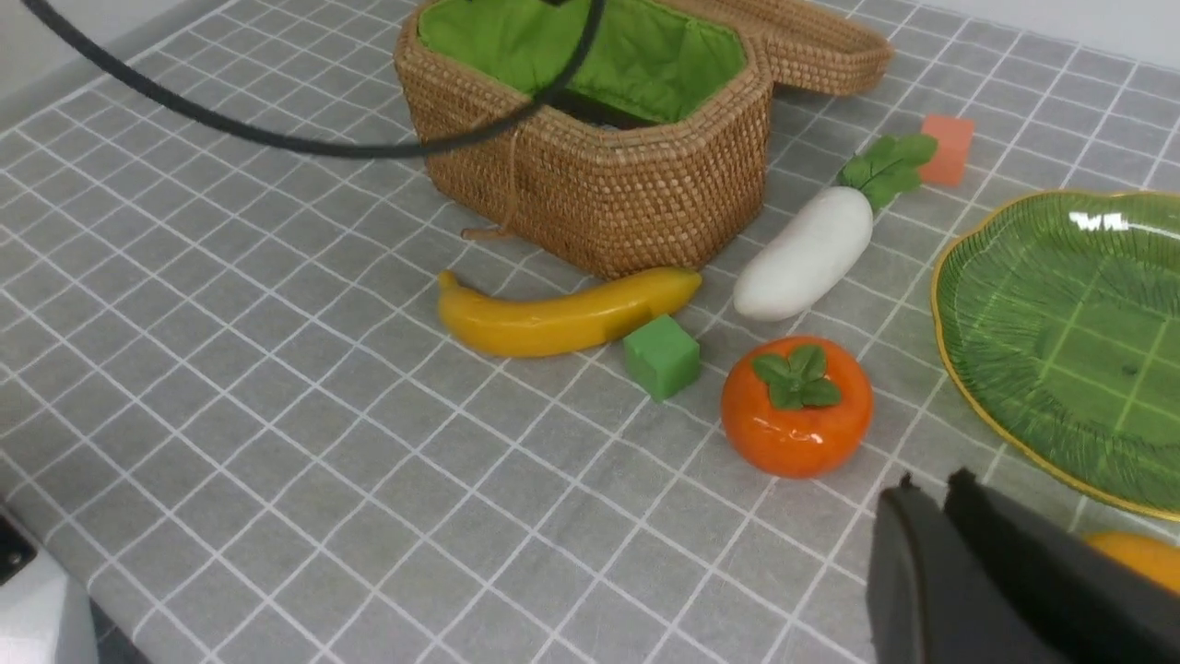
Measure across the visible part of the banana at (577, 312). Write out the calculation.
True span ≈ 16.1 cm
Opposite edges: (439, 314), (675, 311)
Apparent span = √((675 - 439)² + (314 - 311)²) = 236 px
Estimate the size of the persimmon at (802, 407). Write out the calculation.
True span ≈ 8.3 cm
Opposite edges: (721, 407), (872, 407)
Apparent span = 872 - 721 = 151 px
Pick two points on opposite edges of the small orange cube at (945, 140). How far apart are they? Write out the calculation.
True span ≈ 5.0 cm
Opposite edges: (940, 184), (949, 117)
Apparent span = √((949 - 940)² + (184 - 117)²) = 68 px
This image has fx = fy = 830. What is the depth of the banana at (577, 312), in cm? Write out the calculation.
Depth = focal length × true span / apparent span = 830 × 16.1 / 236 = 56.6 cm
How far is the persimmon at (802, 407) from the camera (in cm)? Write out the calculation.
Depth = focal length × true span / apparent span = 830 × 8.3 / 151 = 45.6 cm
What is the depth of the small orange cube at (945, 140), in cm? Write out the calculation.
Depth = focal length × true span / apparent span = 830 × 5.0 / 68 = 61.0 cm
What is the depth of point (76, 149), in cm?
77.6
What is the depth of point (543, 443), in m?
0.52
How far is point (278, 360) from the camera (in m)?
0.59
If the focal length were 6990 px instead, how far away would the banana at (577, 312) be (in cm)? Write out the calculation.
Depth = focal length × true span / apparent span = 6990 × 16.1 / 236 = 476.9 cm
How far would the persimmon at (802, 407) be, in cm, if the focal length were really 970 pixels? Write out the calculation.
Depth = focal length × true span / apparent span = 970 × 8.3 / 151 = 53.3 cm
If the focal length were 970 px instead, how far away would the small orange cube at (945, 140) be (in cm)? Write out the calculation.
Depth = focal length × true span / apparent span = 970 × 5.0 / 68 = 71.3 cm
